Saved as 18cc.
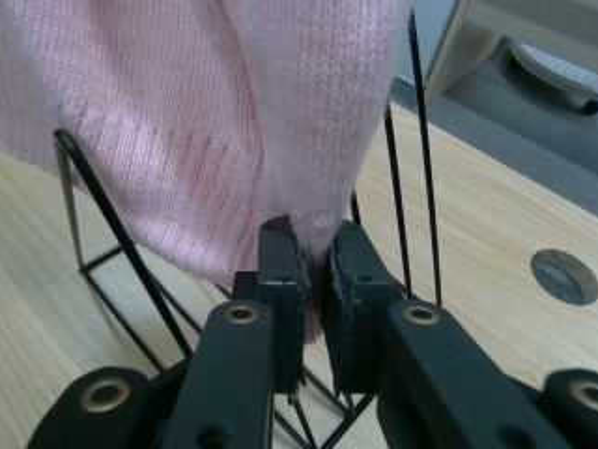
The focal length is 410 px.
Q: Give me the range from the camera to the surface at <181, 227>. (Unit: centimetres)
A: 13.6 centimeters
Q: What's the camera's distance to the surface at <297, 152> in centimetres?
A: 8.4 centimeters
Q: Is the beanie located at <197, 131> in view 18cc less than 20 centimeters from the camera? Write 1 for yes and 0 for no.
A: 1
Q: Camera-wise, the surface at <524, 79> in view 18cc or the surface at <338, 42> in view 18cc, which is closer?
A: the surface at <338, 42> in view 18cc
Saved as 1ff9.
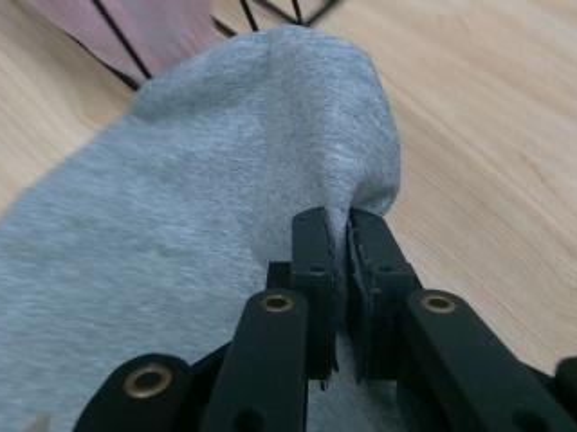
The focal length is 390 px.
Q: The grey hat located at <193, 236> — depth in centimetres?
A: 18.3 centimeters
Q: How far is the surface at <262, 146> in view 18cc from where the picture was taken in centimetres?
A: 10.5 centimeters
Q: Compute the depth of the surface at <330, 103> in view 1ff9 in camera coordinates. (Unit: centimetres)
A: 11.9 centimeters
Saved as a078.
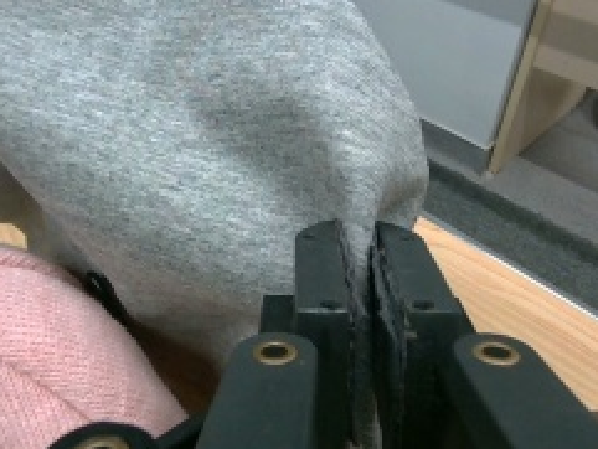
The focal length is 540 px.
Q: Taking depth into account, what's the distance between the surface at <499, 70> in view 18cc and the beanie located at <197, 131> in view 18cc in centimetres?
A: 188.7 centimeters
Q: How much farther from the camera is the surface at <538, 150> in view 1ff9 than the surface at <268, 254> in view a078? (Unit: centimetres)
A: 9.0 centimeters
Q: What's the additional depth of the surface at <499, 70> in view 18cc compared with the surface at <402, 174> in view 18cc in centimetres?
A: 132.9 centimeters
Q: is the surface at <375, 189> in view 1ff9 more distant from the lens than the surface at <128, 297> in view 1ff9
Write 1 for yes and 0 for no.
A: 0
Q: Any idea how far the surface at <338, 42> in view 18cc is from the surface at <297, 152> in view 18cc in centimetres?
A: 2.3 centimeters
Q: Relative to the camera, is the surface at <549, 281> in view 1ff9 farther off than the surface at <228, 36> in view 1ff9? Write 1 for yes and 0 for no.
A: 0
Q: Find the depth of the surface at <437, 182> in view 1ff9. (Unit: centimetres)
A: 19.8 centimeters
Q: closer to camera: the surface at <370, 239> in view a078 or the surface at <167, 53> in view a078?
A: the surface at <370, 239> in view a078
